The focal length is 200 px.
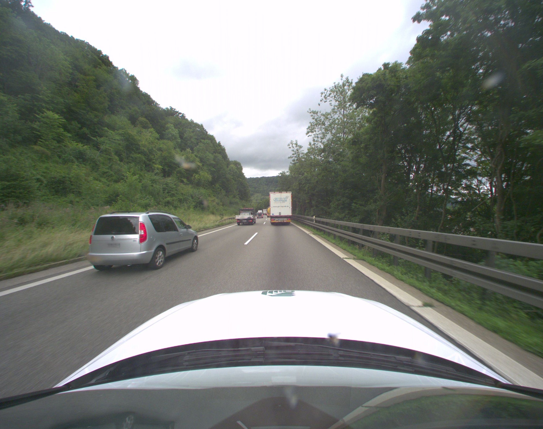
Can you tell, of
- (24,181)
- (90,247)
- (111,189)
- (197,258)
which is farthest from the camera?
(111,189)

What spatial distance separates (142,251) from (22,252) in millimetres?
3897

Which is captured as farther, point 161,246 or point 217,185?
point 217,185

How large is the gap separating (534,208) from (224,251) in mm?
14719

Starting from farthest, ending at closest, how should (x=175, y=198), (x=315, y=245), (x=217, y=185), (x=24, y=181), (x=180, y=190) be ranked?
1. (x=217, y=185)
2. (x=180, y=190)
3. (x=175, y=198)
4. (x=24, y=181)
5. (x=315, y=245)

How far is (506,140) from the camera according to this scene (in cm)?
696

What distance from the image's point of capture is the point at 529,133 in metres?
5.61

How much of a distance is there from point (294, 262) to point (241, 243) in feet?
15.5

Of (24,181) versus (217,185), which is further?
(217,185)

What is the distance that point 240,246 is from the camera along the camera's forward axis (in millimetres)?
9202

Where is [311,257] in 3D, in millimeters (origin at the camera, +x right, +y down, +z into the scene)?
(1351, 1430, 6854)

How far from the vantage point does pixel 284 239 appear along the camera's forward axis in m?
11.7

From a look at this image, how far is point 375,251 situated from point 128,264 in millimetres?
7520

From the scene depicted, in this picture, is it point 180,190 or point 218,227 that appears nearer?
point 218,227

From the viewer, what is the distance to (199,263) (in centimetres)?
624

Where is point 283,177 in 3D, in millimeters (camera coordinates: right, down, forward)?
(4372, -12702, 70324)

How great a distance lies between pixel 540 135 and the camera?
5470 mm

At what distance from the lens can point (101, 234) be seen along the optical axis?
4191mm

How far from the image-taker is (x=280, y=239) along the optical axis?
11.6m

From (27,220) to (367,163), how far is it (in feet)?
67.2

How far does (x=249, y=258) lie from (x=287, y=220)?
16363mm

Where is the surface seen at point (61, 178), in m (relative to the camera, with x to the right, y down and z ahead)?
(-28.50, -4.84, 28.25)

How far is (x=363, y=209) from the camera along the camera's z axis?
57.6ft
